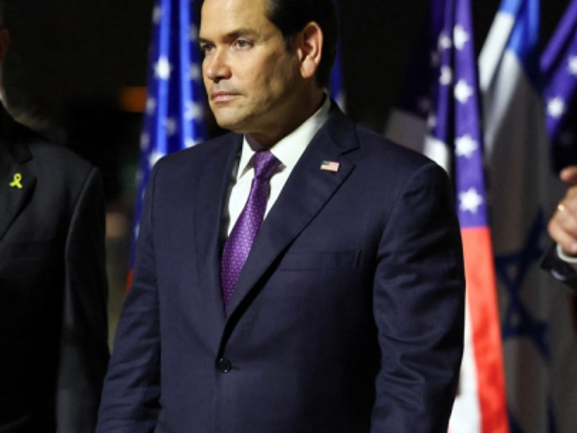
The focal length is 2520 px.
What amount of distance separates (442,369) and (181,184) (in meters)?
0.78

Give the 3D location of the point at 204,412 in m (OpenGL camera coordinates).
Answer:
(-0.14, -0.33, -4.28)

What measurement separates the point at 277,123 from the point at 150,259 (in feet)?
1.26

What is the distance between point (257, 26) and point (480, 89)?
3.69 meters

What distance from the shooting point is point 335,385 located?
163 inches

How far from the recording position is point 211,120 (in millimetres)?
22078

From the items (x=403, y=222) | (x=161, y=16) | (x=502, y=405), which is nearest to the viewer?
(x=403, y=222)

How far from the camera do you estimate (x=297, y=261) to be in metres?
4.18

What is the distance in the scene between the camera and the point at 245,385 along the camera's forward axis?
420cm

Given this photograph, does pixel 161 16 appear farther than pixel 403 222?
Yes

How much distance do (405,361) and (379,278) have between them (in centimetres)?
18

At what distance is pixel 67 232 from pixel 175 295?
0.89 metres

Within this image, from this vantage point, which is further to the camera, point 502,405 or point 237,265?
point 502,405

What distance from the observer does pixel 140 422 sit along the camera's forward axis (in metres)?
4.55

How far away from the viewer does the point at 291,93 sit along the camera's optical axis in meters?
4.44

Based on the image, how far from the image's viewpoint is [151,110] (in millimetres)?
8714

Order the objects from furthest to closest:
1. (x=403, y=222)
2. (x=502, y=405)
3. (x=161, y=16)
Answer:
(x=161, y=16)
(x=502, y=405)
(x=403, y=222)

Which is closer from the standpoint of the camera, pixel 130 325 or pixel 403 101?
pixel 130 325

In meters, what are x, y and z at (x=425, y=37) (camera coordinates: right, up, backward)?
(0.44, 0.58, -8.15)

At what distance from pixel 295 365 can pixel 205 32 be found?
2.12ft

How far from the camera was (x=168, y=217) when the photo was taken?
4539 mm

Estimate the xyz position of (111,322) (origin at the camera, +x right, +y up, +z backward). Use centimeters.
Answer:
(-168, -101, -2394)

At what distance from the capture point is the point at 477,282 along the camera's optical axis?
7.47 metres
